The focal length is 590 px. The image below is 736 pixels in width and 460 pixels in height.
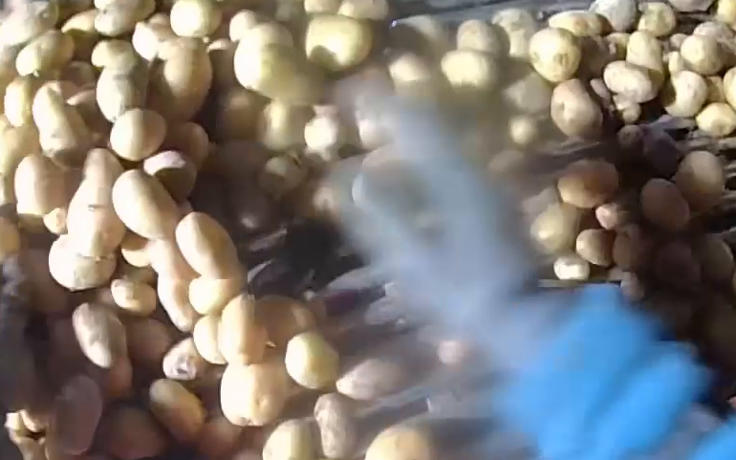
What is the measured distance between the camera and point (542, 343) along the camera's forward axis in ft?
0.904

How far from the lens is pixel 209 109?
45.8cm

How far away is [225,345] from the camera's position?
15.65 inches

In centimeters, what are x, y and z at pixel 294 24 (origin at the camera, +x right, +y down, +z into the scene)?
(-7.2, -18.7, 51.1)

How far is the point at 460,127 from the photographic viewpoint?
45.5cm

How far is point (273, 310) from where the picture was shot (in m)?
0.411

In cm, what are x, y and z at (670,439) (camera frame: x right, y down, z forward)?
(14.8, 10.0, 25.0)

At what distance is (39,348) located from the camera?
407 mm

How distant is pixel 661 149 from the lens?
0.459 meters

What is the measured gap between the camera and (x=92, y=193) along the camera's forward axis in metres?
0.382

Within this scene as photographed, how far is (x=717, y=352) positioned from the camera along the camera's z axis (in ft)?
1.324

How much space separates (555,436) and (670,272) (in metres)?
0.199

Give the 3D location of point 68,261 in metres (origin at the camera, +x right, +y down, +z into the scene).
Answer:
(-0.225, 0.010, 0.402)
